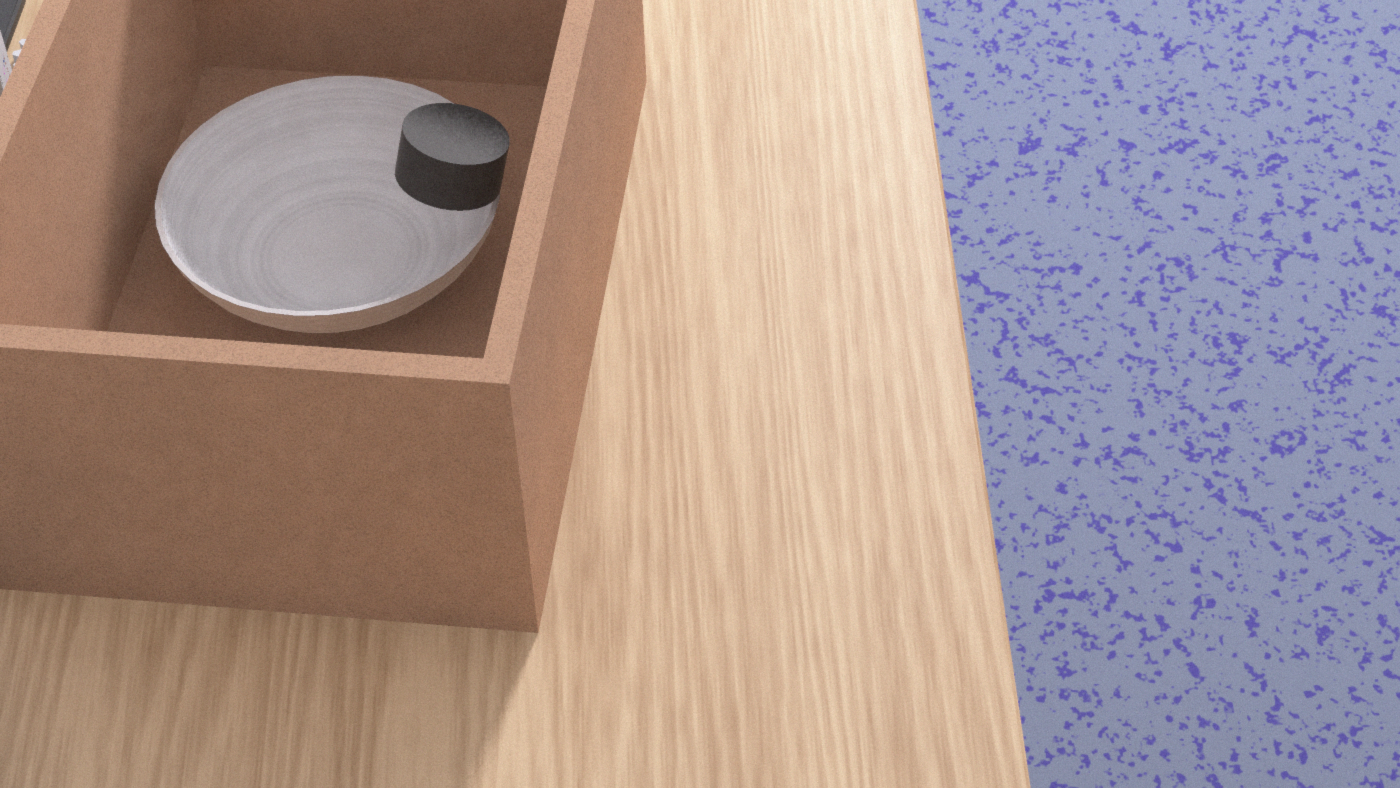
Give me the depth of the point at <287, 53>. Reply in plain English.
The depth of the point at <287, 53> is 1.40 m.
Tell me the distance from the camera to the point at <517, 242>. Reply in plain English.
From the lens, the point at <517, 242> is about 1.08 m away.
The bowl near <311, 209> is how far from the camera? Reply in plain English.
The bowl near <311, 209> has a depth from the camera of 1.33 m.
For my depth test, please say which of the point at <55, 292> and the point at <1104, 491> is the farther object. Reply in plain English.
Looking at the point at <55, 292> and the point at <1104, 491>, the one further back is the point at <1104, 491>.
Say the depth of the cylinder near <451, 156>. Reply in plain English.
From where the picture was taken, the cylinder near <451, 156> is about 1.24 m away.
What's the length of the vector from the cylinder near <451, 156> to the point at <55, 292>? Reply in plain English.
The 3D distance between the cylinder near <451, 156> and the point at <55, 292> comes to 0.20 m.
The bowl near <311, 209> to the point at <287, 53>, how far? Reply in plain English.
The distance of the bowl near <311, 209> from the point at <287, 53> is about 0.12 m.
Quick check: how far is the point at <572, 370> from the point at <582, 481>? Reply in plain English.
The point at <572, 370> and the point at <582, 481> sit about 0.05 m from each other.
